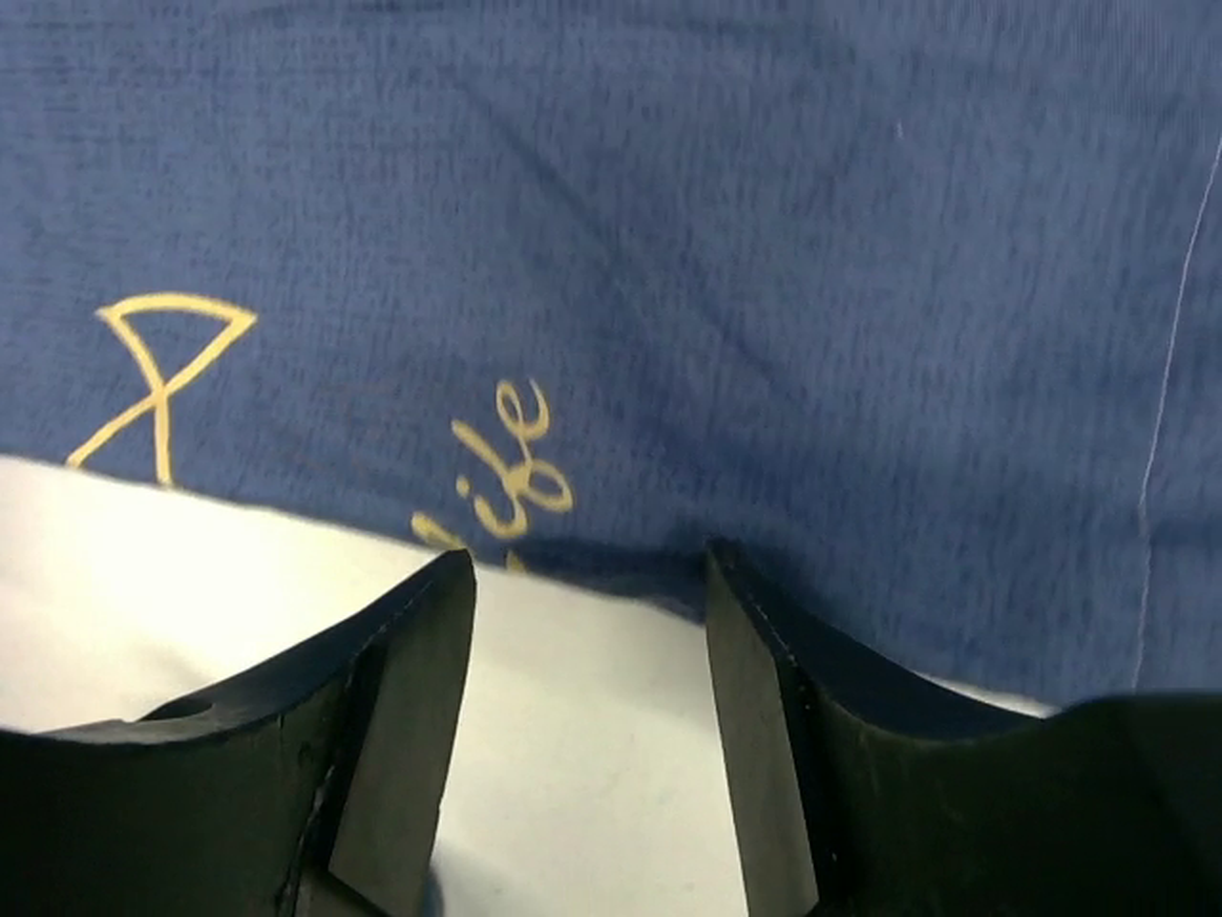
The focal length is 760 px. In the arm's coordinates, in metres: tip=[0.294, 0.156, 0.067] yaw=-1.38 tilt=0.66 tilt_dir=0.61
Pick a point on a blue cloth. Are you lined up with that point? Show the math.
Blue cloth: pixel (569, 287)
Going straight down, the gripper lands at: (624, 520)
Error right in the picture ~ -0.013 m
Error up in the picture ~ 0.051 m
Picture right, in the arm's axes = (cos(yaw), sin(yaw)) = (cos(-1.38), sin(-1.38)) = (0.190, -0.982)
Picture up, in the arm's axes = (-sin(yaw), cos(yaw)) = (0.982, 0.190)
Move = error right * picture right + error up * picture up = -0.013 * (0.190, -0.982) + 0.051 * (0.982, 0.190) = (0.048, 0.022) m
New position = tip + move = (0.294, 0.156) + (0.048, 0.022) = (0.342, 0.178) m
Length of the move = sqrt(0.048**2 + 0.022**2) = 0.053 m
Lined up (within 0.02 m)? 0.053 >= 0.02, so no
